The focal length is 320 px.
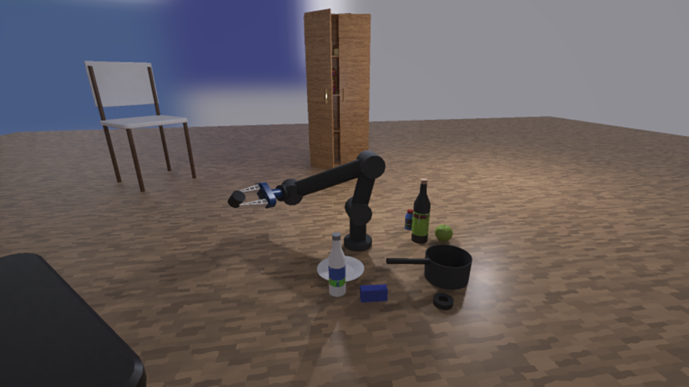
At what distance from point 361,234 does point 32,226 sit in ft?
5.739

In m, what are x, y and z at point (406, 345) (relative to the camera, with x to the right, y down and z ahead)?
(0.179, 0.439, 0.931)

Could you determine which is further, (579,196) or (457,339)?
(579,196)

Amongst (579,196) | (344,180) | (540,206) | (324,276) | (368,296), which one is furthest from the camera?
(579,196)

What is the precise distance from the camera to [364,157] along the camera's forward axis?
4.397 ft

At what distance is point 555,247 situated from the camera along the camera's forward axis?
1453 millimetres

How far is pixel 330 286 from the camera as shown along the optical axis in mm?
1140

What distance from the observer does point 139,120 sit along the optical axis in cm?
227.8

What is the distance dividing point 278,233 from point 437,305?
0.853 m

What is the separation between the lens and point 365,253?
4.647 feet

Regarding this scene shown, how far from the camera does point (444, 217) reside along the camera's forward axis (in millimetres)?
1773

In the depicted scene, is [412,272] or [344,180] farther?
[344,180]

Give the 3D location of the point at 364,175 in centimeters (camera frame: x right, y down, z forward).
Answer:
(8.6, -7.6, 135.2)

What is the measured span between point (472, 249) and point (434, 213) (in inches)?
16.62

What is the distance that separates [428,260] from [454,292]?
0.462 feet

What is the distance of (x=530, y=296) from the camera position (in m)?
1.131

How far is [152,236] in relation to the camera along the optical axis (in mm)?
1594
